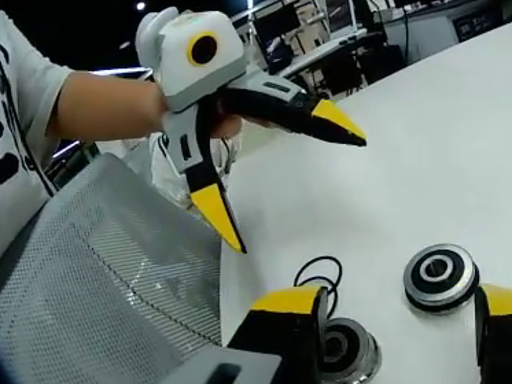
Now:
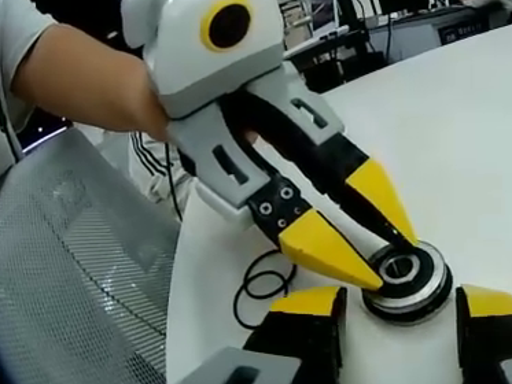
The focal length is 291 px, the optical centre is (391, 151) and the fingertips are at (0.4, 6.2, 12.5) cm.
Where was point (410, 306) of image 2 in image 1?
[447, 299]
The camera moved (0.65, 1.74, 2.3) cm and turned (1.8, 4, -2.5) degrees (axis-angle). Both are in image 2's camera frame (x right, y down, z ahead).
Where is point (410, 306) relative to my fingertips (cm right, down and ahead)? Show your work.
Same point in image 1: (447, 299)
Lens distortion: large, but it mostly cancels out here
With the camera's turn undone = (447, 299) rotated by (-1.8, -4, 2.5) degrees = (420, 311)
Disparity in x = 420 - 410 = 10 px
Pixels from centre = 420 - 391 = 29 px
Depth = (focal length · move right - pixels from centre · move ahead) / disparity = (291 · 0.65 - 29 · 2.3) / 10 = (189.15 - 66.7) / 10 = 122.45 / 10 = 12.2 cm
Right of the camera ≈ 0.9 cm
Down from the camera ≈ 7.3 cm
Offset = (right, down, depth) - fingertips = (0.9, 7.3, 12.2) - (0.4, 6.2, 12.5) = (0.5, 1.1, -0.3) cm
Between the fingers? maybe
